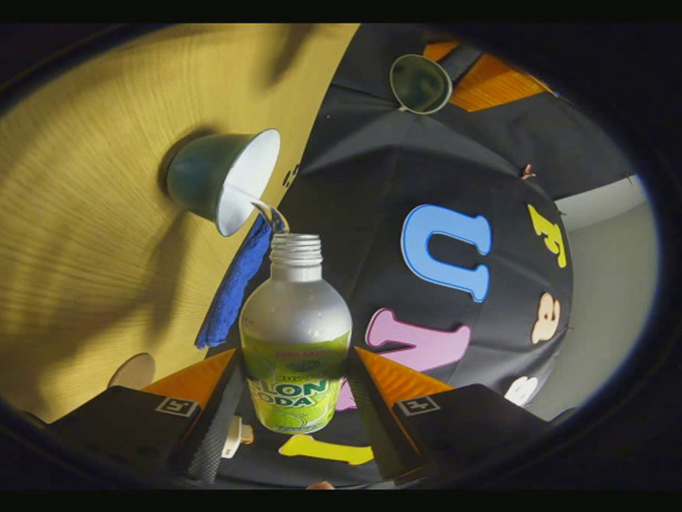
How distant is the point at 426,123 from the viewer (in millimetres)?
503

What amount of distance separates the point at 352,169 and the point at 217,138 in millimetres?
513

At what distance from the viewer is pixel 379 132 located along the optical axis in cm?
54.1

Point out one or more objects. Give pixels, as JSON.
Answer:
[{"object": "table", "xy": [58, 234]}]

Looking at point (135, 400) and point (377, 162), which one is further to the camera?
point (377, 162)

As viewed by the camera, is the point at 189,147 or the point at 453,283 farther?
the point at 453,283

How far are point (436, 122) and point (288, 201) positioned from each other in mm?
454

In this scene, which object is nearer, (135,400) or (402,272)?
(135,400)

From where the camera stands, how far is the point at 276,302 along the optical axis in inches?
4.17

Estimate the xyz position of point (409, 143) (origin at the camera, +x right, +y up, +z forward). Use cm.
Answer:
(18.9, 32.0, 53.8)

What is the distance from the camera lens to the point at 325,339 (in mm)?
104

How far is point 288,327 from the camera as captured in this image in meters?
0.101

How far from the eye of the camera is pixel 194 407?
0.191 feet

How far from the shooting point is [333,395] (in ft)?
0.392

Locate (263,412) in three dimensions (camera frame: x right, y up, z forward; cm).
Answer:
(-4.1, -10.8, 11.1)

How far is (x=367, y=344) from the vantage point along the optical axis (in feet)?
1.782
